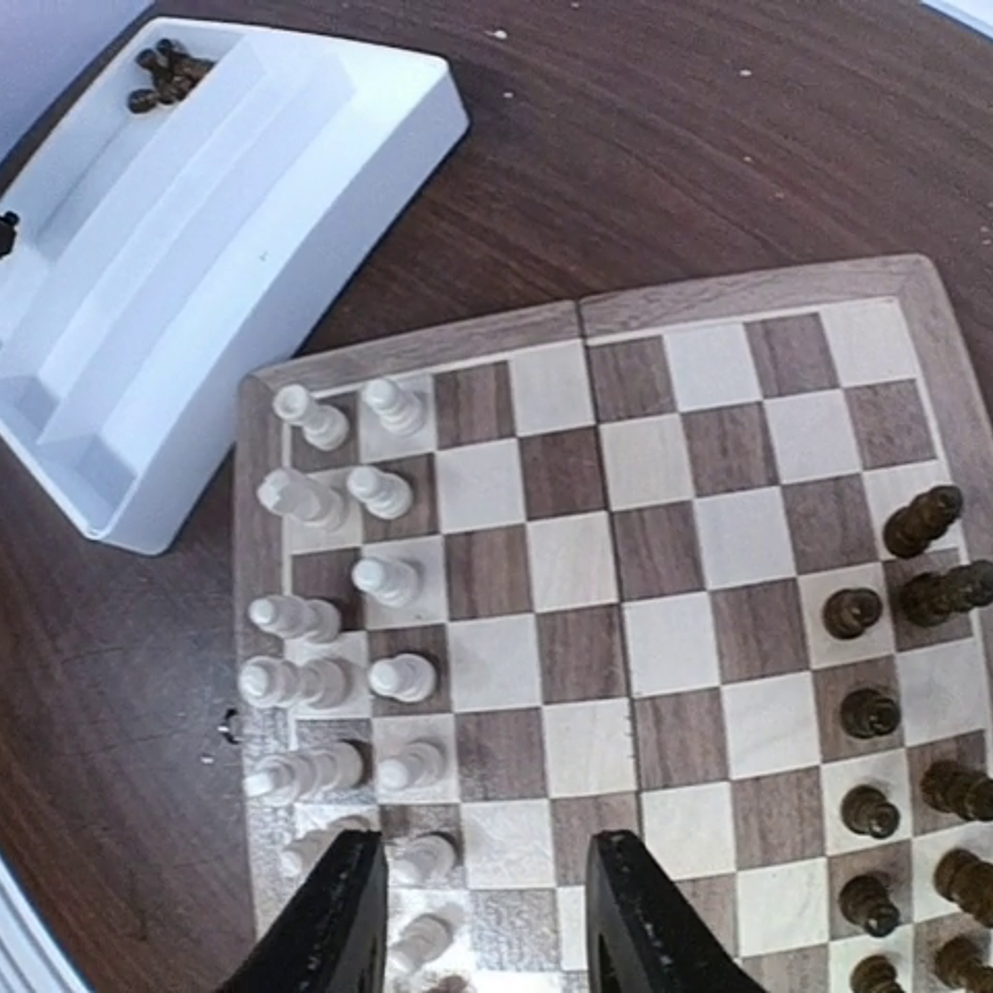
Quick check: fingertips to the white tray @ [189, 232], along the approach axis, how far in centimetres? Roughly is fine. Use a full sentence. The along-axis distance from the fingertips to the white tray works out to 28 cm.
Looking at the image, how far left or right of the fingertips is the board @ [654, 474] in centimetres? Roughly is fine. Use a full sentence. The left/right displacement of the board relative to the tool tip is 6 cm right.
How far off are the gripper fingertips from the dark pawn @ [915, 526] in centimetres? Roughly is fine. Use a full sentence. The distance from the fingertips to the dark pawn @ [915, 526] is 16 cm.
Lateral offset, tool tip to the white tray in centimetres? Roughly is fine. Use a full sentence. I need to move sideways to line up with the white tray, and the move is 14 cm left.
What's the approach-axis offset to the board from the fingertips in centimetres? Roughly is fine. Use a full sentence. Depth-wise, along the approach, the board lies in front of the fingers by 15 cm.
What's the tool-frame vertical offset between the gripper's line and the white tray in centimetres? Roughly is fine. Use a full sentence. The up/down move of the end effector in its own frame that lines it up with the white tray is 8 cm up.
